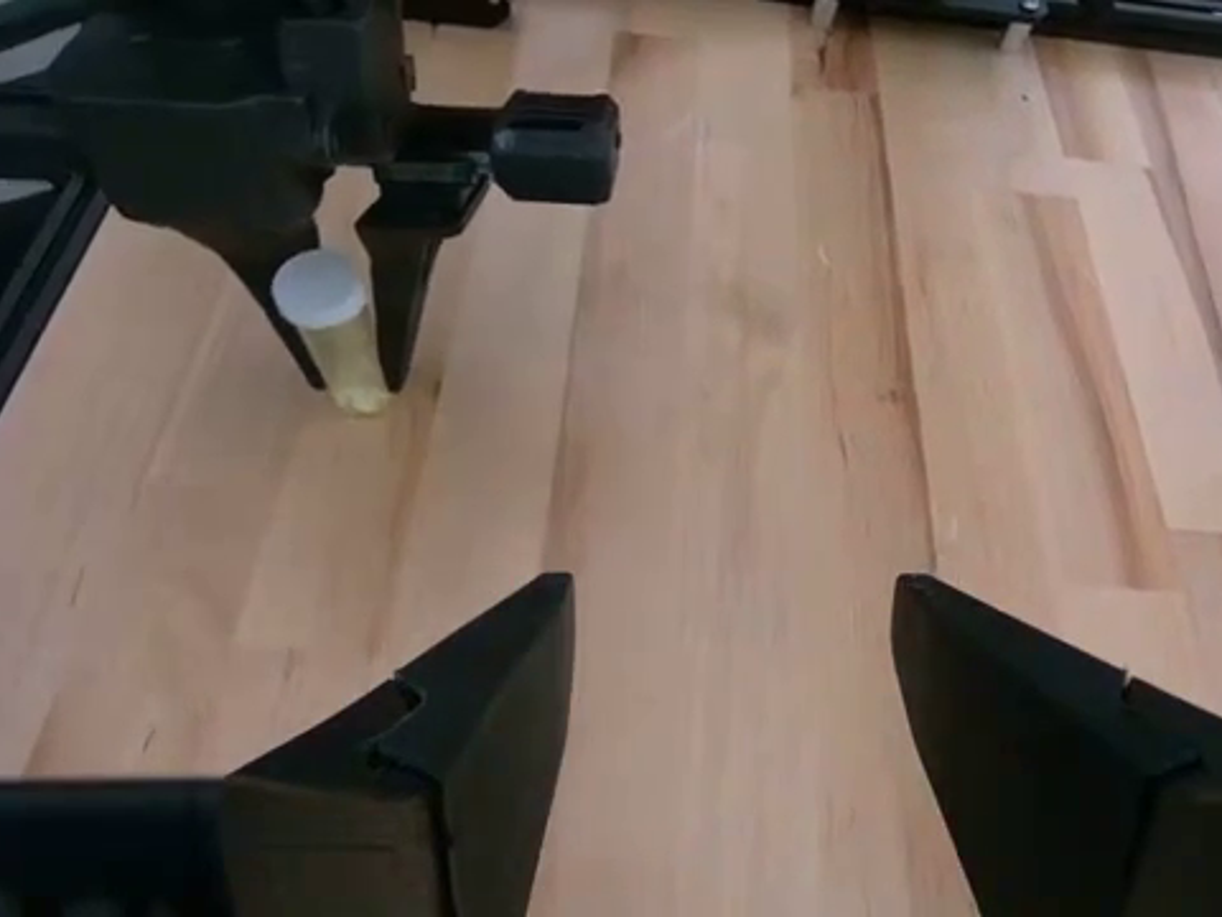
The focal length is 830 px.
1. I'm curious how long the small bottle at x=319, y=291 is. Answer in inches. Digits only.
2.4
